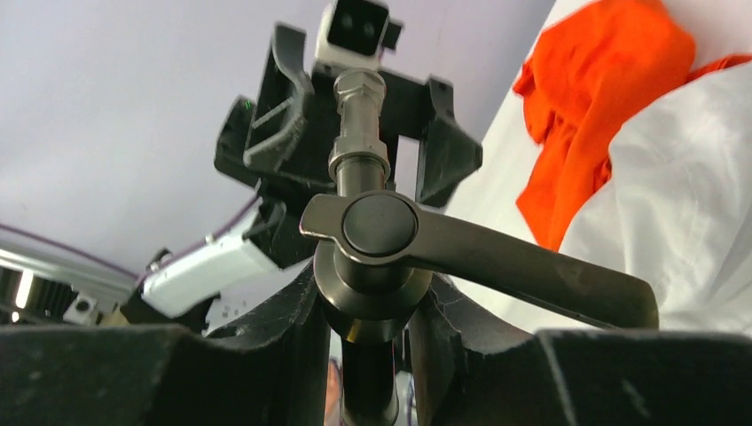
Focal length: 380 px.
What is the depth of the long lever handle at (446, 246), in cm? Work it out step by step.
Actual size ~ 8.2 cm
Edge pixels: (305, 209), (656, 301)
Size in pixels = sqrt((656 - 305)**2 + (301 - 209)**2) = 363 px
Depth = focal length * actual size / size in pixels = 380 * 8.2 / 363 = 8.6 cm
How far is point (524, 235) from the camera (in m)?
0.493
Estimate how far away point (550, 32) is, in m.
0.453
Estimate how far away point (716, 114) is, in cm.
25.6
